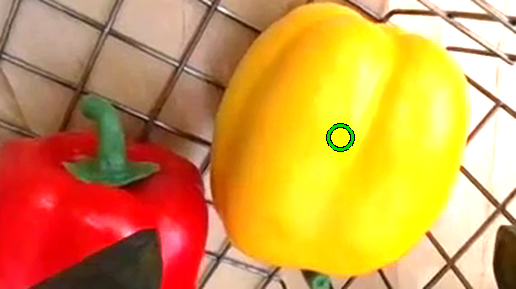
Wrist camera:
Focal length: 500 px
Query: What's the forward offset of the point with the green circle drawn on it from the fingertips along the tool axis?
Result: 3.2cm.
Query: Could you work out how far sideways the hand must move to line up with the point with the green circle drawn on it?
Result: 0.6cm to the right.
